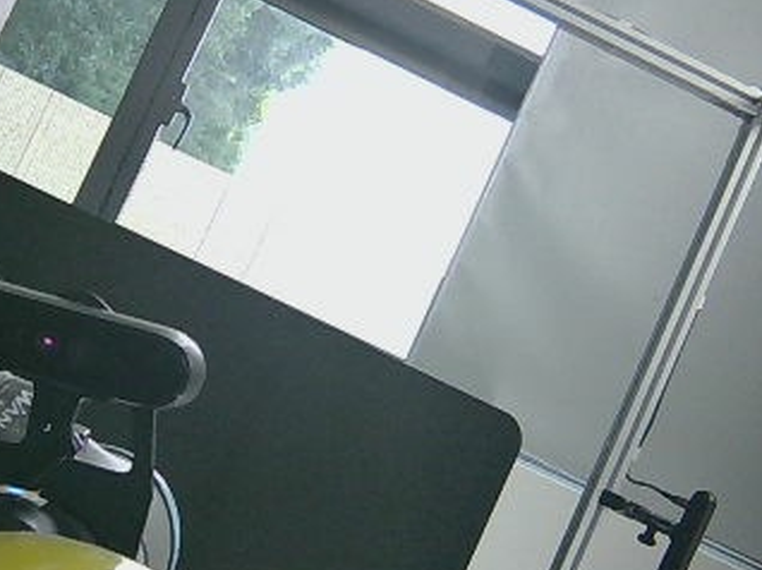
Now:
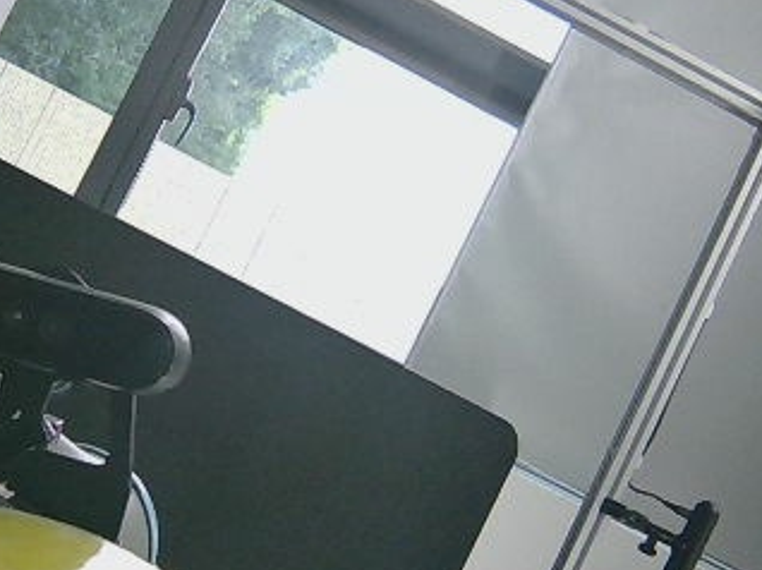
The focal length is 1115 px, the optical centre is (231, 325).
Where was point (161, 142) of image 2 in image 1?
[160, 143]
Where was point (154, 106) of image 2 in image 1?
[152, 107]
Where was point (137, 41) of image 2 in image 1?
[133, 43]
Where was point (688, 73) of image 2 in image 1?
[673, 68]
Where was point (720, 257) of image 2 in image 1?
[709, 250]
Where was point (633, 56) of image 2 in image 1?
[618, 53]
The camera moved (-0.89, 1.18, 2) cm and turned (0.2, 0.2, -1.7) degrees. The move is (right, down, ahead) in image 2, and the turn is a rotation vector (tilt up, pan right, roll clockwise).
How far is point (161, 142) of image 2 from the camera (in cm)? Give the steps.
Same point in image 1: (160, 143)
Lens distortion: small
Without the rotation = (160, 143) rotated by (-0.2, -0.2, 1.7) degrees = (162, 145)
Shift in y = 145 - 142 = 3 px, too small to triangulate
Depth ≈ 277.4 cm
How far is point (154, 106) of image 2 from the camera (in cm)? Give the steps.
Same point in image 1: (152, 107)
Lens distortion: small
Without the rotation = (152, 107) rotated by (-0.2, -0.2, 1.7) degrees = (155, 109)
Shift in y = 109 - 106 = 3 px, too small to triangulate
Depth ≈ 276.2 cm
